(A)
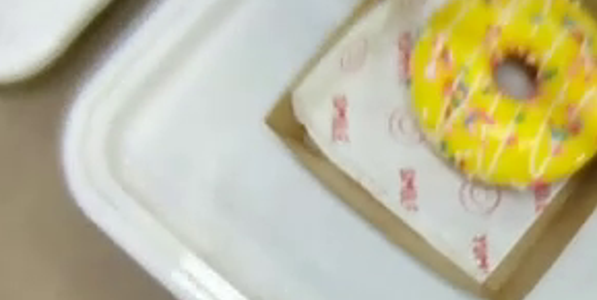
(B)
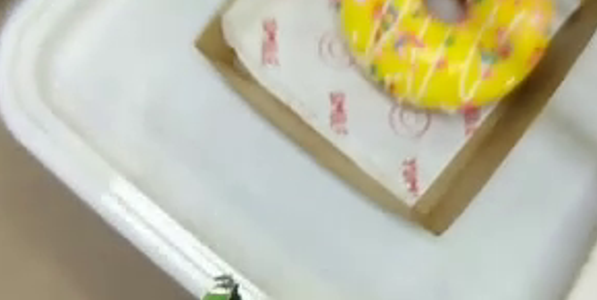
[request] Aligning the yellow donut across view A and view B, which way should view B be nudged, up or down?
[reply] down
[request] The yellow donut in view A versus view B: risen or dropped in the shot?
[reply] dropped
